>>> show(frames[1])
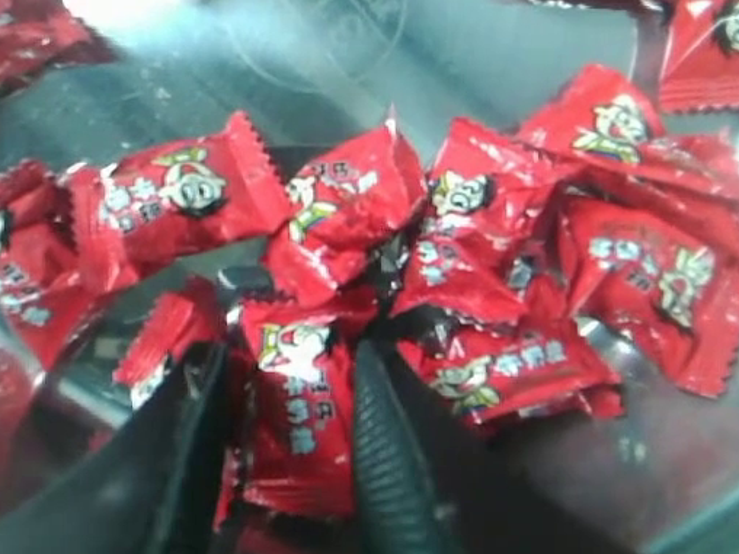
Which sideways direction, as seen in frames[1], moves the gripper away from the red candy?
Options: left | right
left
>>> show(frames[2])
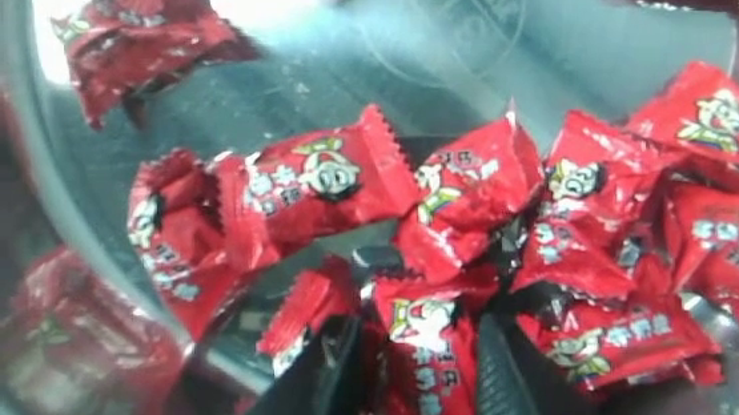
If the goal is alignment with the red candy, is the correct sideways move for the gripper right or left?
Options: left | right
right
